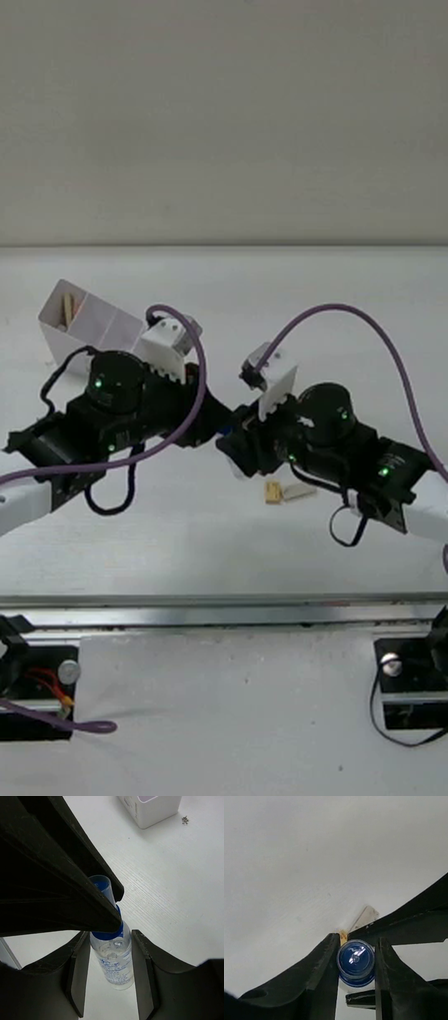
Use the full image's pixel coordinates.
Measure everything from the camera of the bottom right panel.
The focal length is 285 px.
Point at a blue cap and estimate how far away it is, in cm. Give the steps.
Pixel: (356, 961)
Opposite edges: (355, 940), (355, 987)
Size in pixels = 987 − 940 = 47 px
Actual size ≈ 2.1 cm
Distance = focal length × actual size ÷ size in pixels = 285 × 2.1 ÷ 47 = 12.7 cm
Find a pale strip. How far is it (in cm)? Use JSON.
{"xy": [366, 915], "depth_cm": 39.2}
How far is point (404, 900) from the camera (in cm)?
42.7
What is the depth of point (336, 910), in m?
0.376
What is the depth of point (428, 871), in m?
0.463
